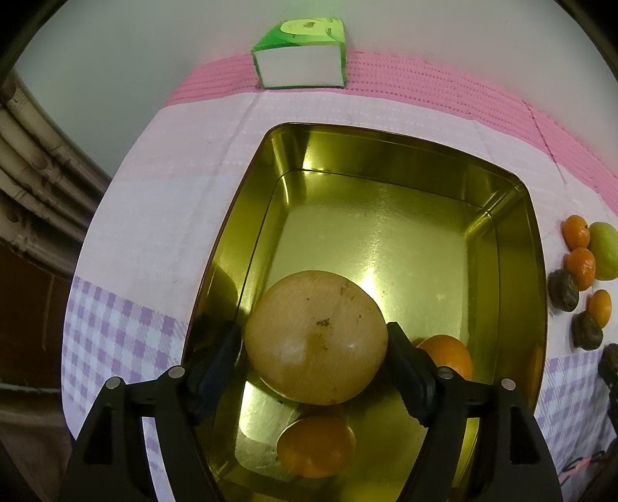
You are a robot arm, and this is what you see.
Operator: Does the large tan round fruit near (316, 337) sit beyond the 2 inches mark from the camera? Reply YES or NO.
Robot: YES.
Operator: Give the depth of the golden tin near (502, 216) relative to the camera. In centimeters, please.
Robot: Approx. 13.0 centimeters.
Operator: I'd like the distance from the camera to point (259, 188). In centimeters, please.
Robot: Approx. 13.2 centimeters.
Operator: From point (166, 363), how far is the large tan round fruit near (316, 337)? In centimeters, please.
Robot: Approx. 11.7 centimeters.
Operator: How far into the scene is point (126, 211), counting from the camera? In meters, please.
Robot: Approx. 0.177 meters.
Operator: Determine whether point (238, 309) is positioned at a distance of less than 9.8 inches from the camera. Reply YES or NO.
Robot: YES.
